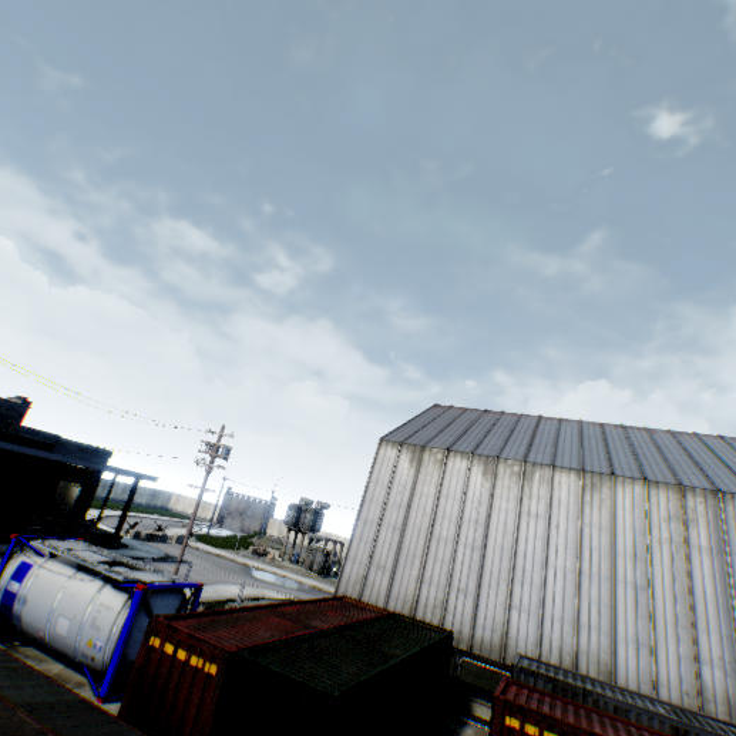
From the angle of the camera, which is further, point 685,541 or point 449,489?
point 449,489

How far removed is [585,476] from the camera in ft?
81.5

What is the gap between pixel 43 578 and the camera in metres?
15.8

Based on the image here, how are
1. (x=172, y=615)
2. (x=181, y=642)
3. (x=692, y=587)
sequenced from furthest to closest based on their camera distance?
(x=692, y=587) → (x=172, y=615) → (x=181, y=642)

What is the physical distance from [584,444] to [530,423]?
18.4 ft

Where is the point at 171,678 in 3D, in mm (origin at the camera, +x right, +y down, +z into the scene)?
(-4594, 7219, 10918)

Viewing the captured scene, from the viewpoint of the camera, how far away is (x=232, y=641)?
11673mm

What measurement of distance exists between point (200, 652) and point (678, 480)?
76.2 feet

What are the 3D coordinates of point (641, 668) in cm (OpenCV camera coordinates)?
(1123, 1234, 2000)

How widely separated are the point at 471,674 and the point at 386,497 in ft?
29.9

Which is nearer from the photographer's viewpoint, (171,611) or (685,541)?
(171,611)

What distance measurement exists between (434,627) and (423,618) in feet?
10.8

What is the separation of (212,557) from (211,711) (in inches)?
1570

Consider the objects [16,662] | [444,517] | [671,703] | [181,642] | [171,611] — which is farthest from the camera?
[444,517]

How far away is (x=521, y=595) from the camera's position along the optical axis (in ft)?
74.3

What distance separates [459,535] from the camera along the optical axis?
82.0 feet

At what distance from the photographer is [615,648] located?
20.6 metres

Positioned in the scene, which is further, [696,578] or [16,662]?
[696,578]

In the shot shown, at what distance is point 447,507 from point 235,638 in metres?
16.1

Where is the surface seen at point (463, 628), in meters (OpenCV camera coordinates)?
(4.49, 12.33, 22.60)

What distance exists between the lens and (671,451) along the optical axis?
28.9 metres

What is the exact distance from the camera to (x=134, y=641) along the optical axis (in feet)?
46.8

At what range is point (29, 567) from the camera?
53.6 feet
